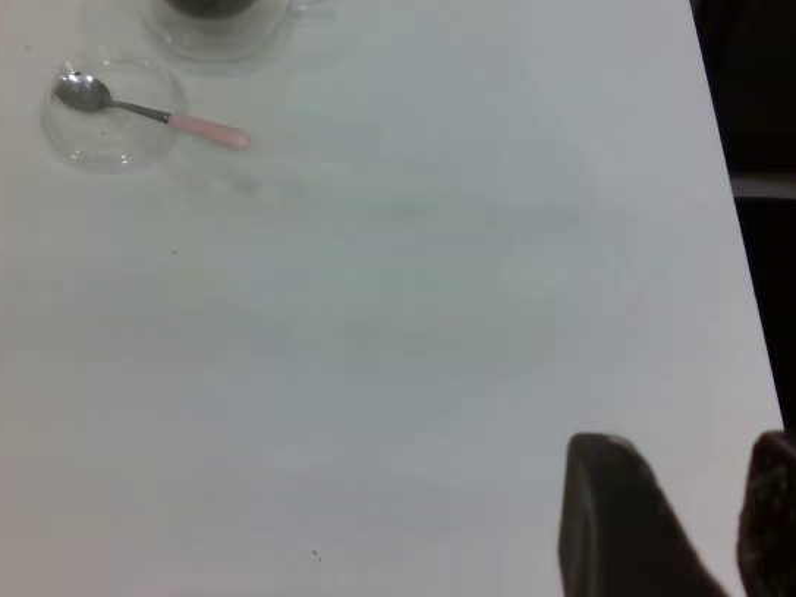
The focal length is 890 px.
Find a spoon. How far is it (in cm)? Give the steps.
Location: (78, 90)
Endpoints: (57, 84), (248, 147)
Size in the image = sqrt((248 - 57)^2 + (147 - 84)^2) = 201 px
Physical size ≈ 12.6 cm
Distance from the camera = focal length * physical size / size in the image = 890 * 12.6 / 201 = 55.8 cm
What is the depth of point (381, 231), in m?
0.527
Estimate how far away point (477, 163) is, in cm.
55.3
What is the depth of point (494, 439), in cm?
47.1
